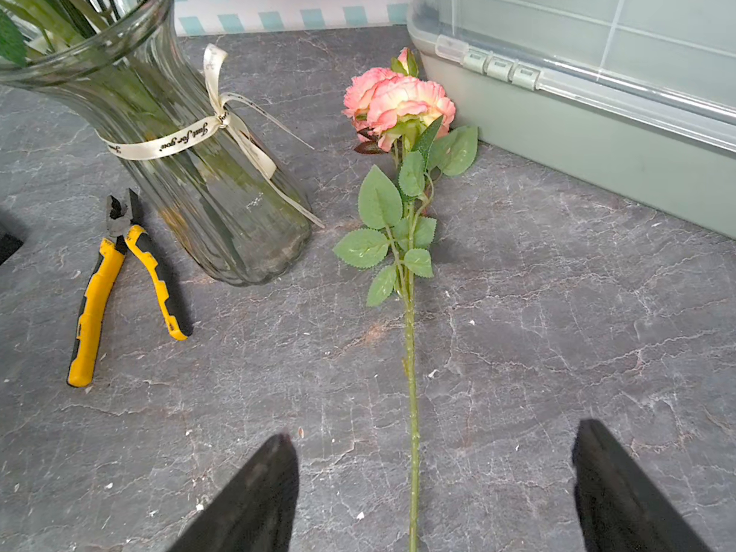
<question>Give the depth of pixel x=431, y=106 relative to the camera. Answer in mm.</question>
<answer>334</answer>
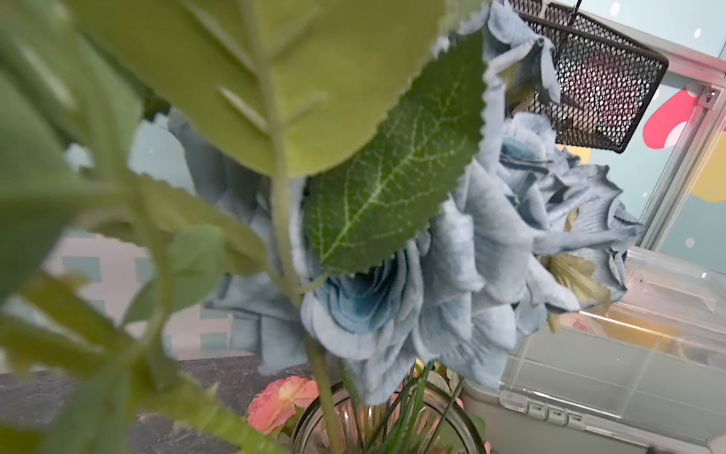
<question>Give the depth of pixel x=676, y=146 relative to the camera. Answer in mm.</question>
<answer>586</answer>
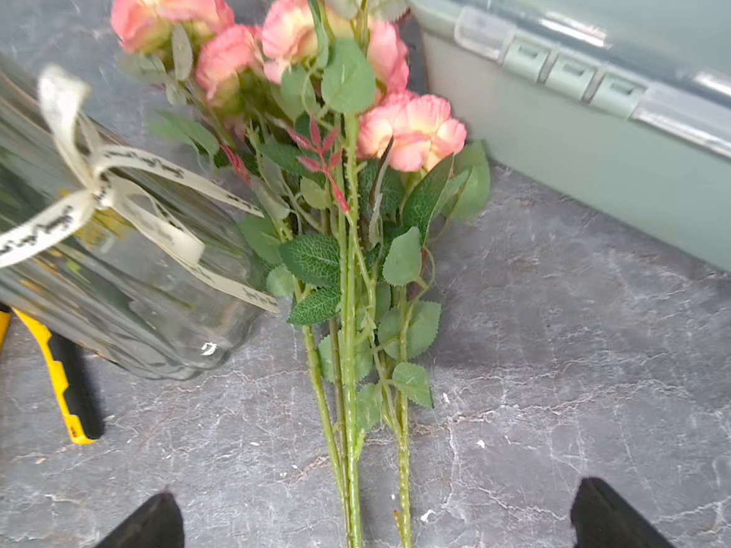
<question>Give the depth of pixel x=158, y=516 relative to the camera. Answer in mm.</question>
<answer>88</answer>
